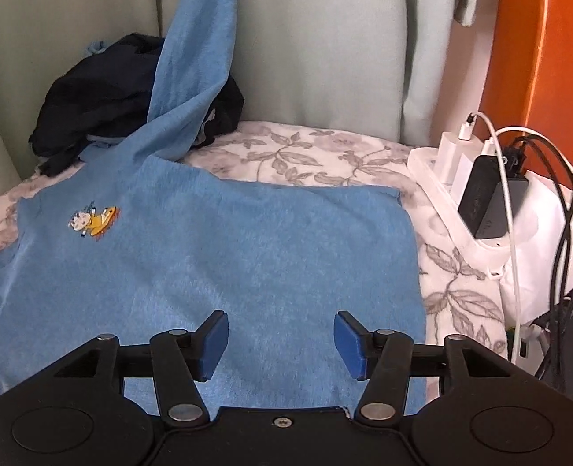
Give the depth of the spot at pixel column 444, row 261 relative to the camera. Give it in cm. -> Around 27.3 centimetres
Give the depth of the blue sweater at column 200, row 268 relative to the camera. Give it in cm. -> Around 25.4 centimetres
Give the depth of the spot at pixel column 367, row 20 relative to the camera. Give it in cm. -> Around 32.6 centimetres
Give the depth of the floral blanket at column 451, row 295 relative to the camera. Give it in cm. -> Around 24.4 centimetres
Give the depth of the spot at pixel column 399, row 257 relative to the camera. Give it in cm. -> Around 26.9 centimetres
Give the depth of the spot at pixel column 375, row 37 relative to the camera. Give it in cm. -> Around 33.7 centimetres
